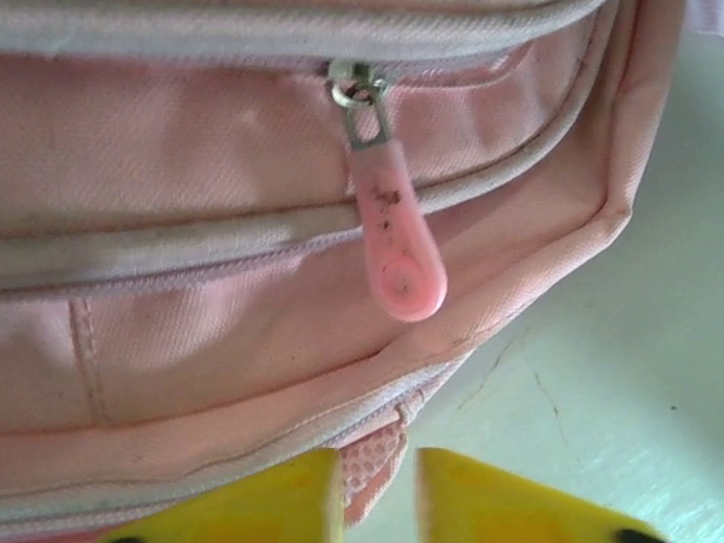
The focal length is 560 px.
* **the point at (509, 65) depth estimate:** 0.126 m.
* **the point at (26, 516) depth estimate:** 0.116 m.
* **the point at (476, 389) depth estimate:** 0.211 m.
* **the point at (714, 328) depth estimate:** 0.252 m.
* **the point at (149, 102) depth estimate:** 0.098 m.
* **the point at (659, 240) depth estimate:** 0.242 m.
